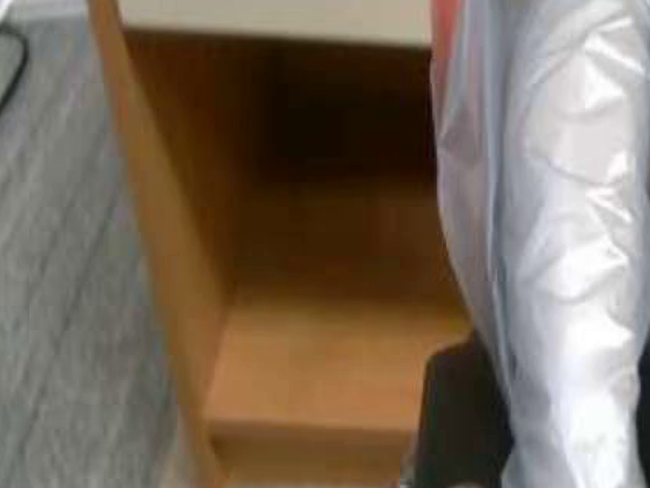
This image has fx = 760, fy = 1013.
Does pixel <278, 74> appear deeper in the image than pixel <295, 318>? -> Yep.
camera to pixel <165, 280> distance pls
Round it. -> 0.43 meters.
Distance of pixel <105, 433> from the lens? Round it. -> 0.58 meters.
Need depth of pixel <308, 443> from the camera. Round it. -> 0.50 meters.
Which is at less depth: pixel <388, 212> or pixel <90, 133>? -> Pixel <388, 212>.
How far do you reckon pixel <90, 133> is from pixel <165, 280>? Round it. -> 0.39 meters.
